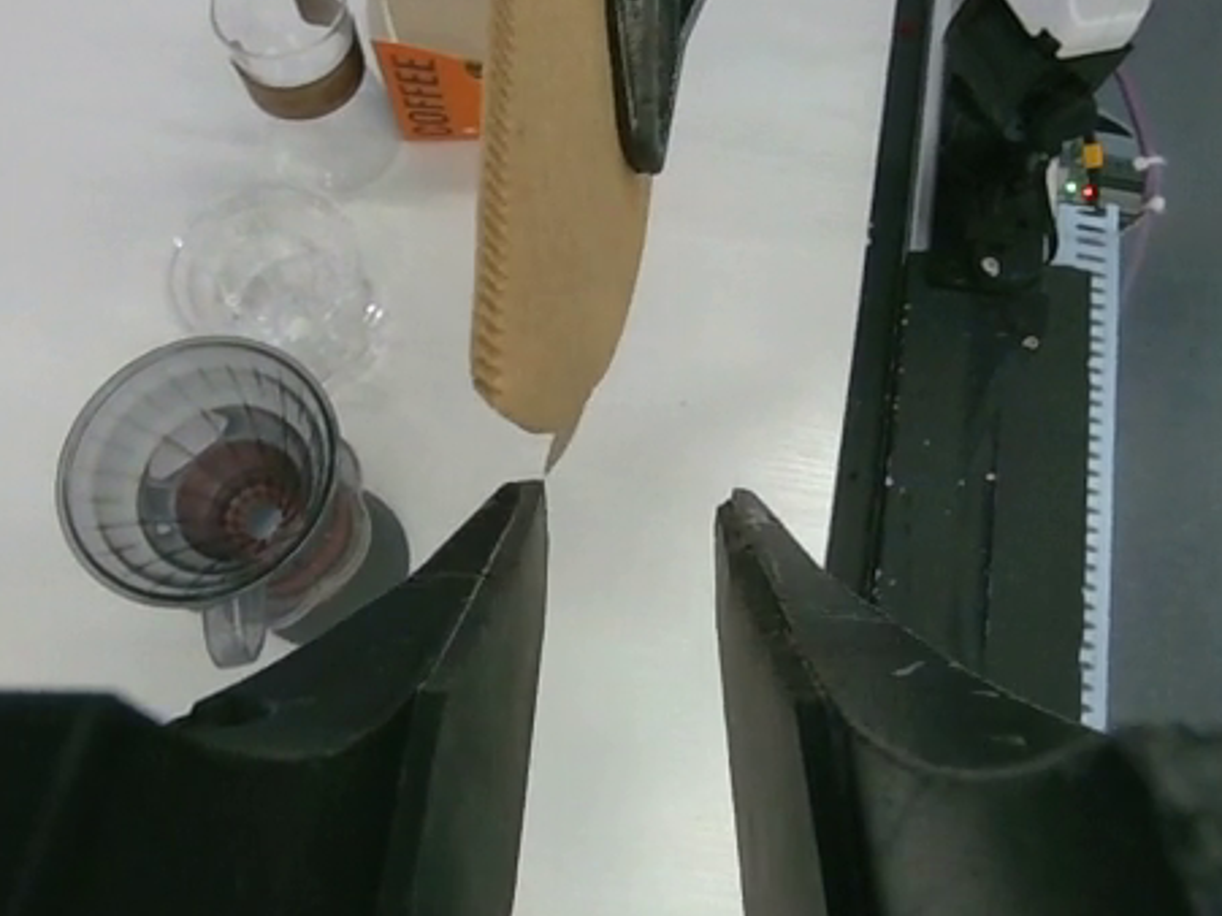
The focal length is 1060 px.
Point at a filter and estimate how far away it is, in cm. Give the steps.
Position in the image: (209, 481)
Edge pixels: (135, 361), (289, 632)
Apparent span = √((289 − 135)² + (632 − 361)²) = 312 px
Real span ≈ 12.5 cm
Depth = focal length × real span / apparent span = 1060 × 12.5 / 312 = 42.5 cm
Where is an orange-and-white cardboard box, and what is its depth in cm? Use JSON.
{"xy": [426, 12], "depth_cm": 58.7}
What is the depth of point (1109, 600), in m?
0.584
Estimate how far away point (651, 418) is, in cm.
62.2
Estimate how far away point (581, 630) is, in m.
0.578
